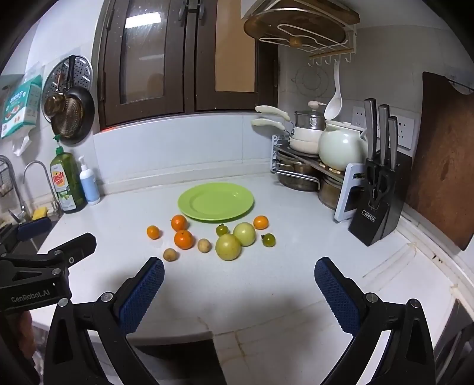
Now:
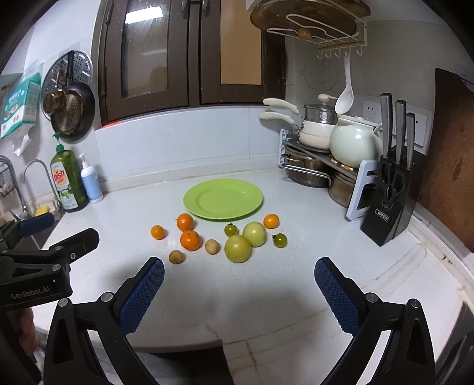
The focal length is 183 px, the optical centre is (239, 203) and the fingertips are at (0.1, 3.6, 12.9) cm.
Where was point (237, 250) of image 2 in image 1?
[228, 248]
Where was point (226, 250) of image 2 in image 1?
[217, 249]
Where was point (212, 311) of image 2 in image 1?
[203, 305]
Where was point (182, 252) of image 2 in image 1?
[175, 250]
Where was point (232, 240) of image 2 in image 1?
[222, 239]
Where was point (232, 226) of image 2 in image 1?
[223, 227]
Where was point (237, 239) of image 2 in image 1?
[227, 238]
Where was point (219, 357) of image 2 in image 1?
[209, 349]
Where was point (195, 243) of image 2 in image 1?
[188, 242]
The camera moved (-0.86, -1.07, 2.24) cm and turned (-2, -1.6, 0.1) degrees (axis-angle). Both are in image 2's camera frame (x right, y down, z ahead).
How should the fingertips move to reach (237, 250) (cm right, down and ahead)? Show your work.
Same point in image 1: (228, 248)
Lens distortion: small
Without the rotation = (228, 248) rotated by (2, 1.6, -0.1) degrees = (233, 241)
Parallax in y = 241 − 250 = -9 px, too small to triangulate
Estimated depth ≈ 31.6 cm
Right of the camera ≈ -0.4 cm
Down from the camera ≈ 8.3 cm
From the fingertips = (right, down, depth) − fingertips = (-0.4, 8.3, 31.6) − (0.1, 3.6, 12.9) = (-0.5, 4.7, 18.7) cm
Would closing now pinch that exact spot? no
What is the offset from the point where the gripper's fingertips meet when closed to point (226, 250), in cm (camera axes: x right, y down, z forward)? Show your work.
Same point in image 1: (217, 249)
Lens distortion: small
Without the rotation = (217, 249) rotated by (2, 1.6, -0.1) degrees = (222, 242)
Parallax in y = 242 − 250 = -8 px, too small to triangulate
Estimated depth ≈ 32.6 cm
Right of the camera ≈ -2.5 cm
Down from the camera ≈ 8.7 cm
From the fingertips = (right, down, depth) − fingertips = (-2.5, 8.7, 32.6) − (0.1, 3.6, 12.9) = (-2.6, 5.1, 19.7) cm
Would closing now pinch that exact spot? no
